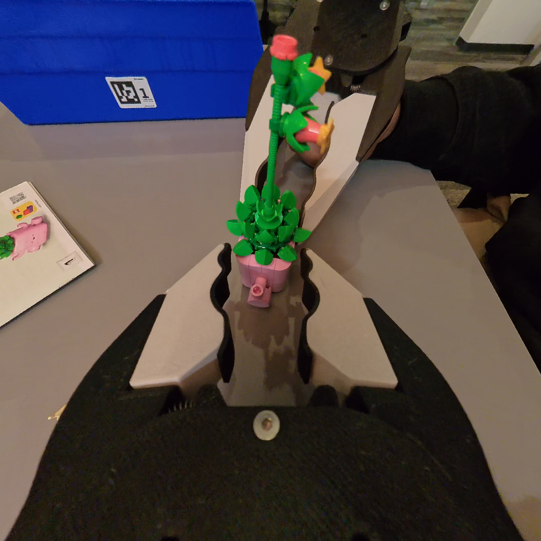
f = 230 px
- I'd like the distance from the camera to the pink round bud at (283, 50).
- 6.8 cm.
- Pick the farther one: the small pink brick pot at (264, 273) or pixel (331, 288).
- My answer is the small pink brick pot at (264, 273).
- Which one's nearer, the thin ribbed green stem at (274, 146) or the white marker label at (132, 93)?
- The thin ribbed green stem is closer to the camera.
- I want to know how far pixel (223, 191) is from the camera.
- Roughly 23.1 cm.
